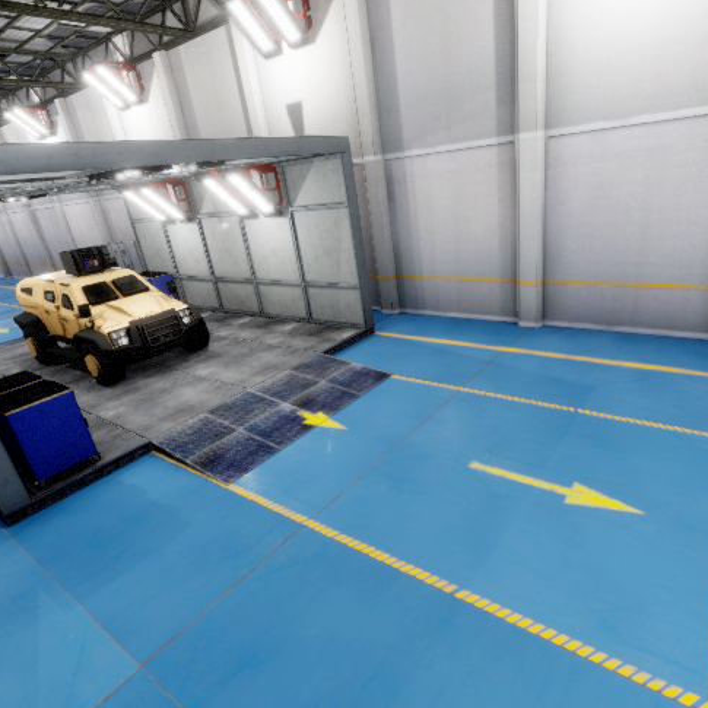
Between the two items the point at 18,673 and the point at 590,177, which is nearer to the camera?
the point at 18,673

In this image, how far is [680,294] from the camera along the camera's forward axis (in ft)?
28.4

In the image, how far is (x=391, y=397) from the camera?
27.4 ft

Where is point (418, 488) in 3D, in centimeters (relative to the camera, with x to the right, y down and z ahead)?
(84, 172, 583)

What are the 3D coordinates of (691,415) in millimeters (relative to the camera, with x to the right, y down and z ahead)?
(4895, 894, 6342)

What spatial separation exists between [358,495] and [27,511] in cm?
451

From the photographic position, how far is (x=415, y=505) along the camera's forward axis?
5532 mm

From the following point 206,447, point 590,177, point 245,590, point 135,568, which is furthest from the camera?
point 590,177

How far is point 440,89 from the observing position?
10.4 meters

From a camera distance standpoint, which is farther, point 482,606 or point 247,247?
point 247,247

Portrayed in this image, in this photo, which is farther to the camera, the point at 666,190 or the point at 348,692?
the point at 666,190

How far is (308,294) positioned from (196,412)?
514cm

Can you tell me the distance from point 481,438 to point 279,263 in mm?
8224

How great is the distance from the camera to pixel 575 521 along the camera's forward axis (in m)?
4.84

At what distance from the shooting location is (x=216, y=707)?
371 centimetres

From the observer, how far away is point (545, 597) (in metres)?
4.06

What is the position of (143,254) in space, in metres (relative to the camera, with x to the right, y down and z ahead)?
(-7.36, -3.48, 17.43)

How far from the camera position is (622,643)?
3.55 meters

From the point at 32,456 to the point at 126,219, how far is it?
17.1 m

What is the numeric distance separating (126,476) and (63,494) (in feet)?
2.63

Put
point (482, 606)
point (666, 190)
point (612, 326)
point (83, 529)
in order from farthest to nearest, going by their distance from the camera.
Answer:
1. point (612, 326)
2. point (666, 190)
3. point (83, 529)
4. point (482, 606)

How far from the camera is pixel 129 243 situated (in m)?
20.6

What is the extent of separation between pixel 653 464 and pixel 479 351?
464 centimetres
